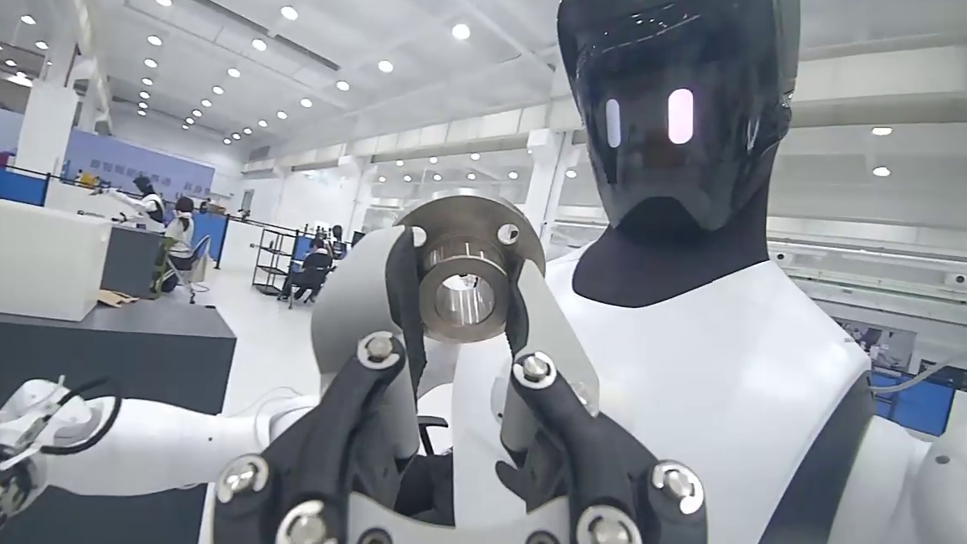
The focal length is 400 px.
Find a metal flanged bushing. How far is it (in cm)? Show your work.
Pixel: (477, 242)
Edges: (460, 192), (494, 335)
Apparent size = √((494 − 460)² + (335 − 192)²) = 147 px
Physical size ≈ 5.0 cm
Depth = focal length × physical size / apparent size = 400 × 5.0 / 147 = 13.6 cm
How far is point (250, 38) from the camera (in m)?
6.243
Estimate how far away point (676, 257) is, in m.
0.318
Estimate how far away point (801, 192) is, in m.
5.488
